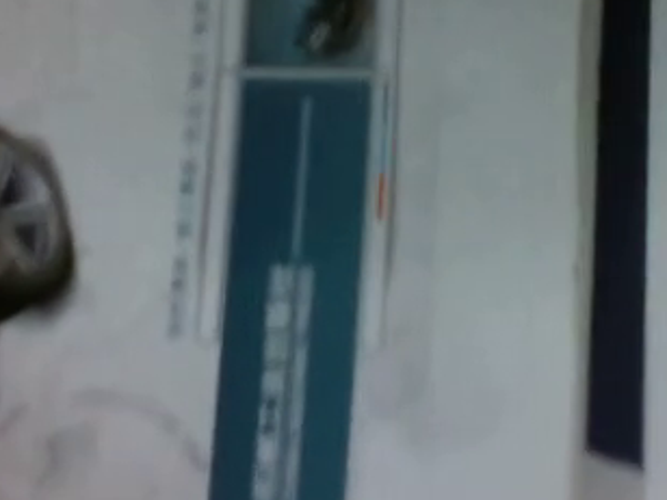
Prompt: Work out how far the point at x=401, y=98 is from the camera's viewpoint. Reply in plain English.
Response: In camera coordinates, the point at x=401, y=98 has a depth of 20.6 cm.

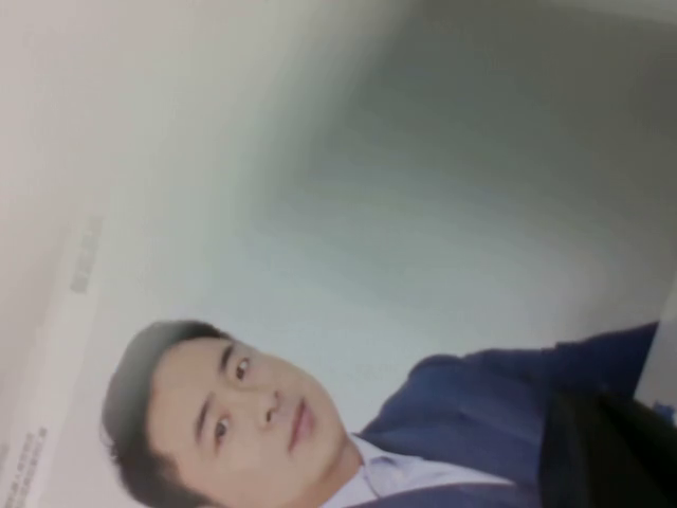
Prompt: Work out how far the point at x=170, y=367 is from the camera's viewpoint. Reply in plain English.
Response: In camera coordinates, the point at x=170, y=367 has a depth of 16.2 cm.

